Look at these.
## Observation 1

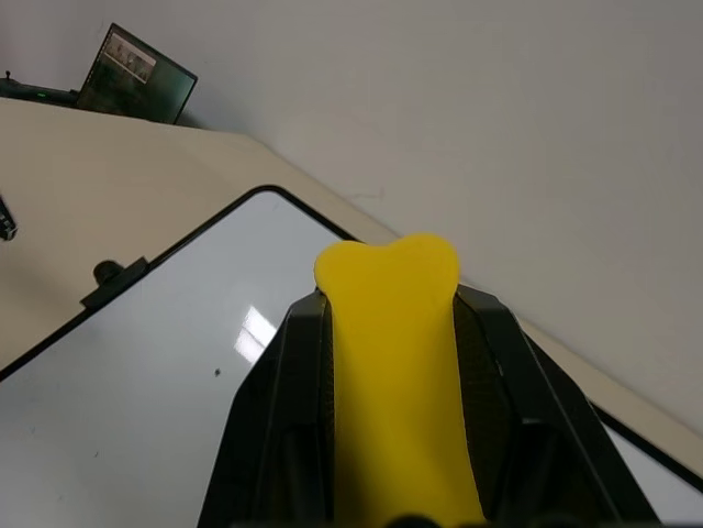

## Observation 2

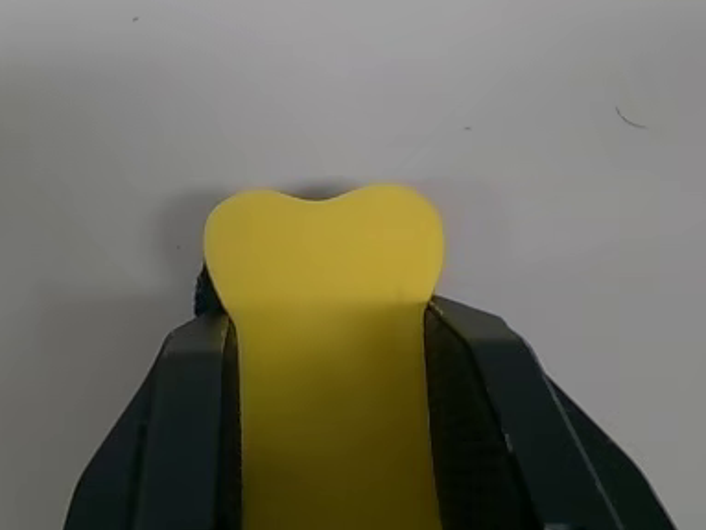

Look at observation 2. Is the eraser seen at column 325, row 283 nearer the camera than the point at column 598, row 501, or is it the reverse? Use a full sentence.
Comparing the eraser seen at column 325, row 283 with the point at column 598, row 501, the nearer to the camera is the point at column 598, row 501.
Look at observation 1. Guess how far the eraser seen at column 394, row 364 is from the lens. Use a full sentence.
The camera's distance to the eraser seen at column 394, row 364 comes out to 9.1 centimeters.
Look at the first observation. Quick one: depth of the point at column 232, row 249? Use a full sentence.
Measured from the camera, the point at column 232, row 249 is 20.9 centimeters away.
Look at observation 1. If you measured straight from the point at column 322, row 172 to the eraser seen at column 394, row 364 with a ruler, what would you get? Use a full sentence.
A string stretched from the point at column 322, row 172 to the eraser seen at column 394, row 364 would measure 68.0 centimeters.
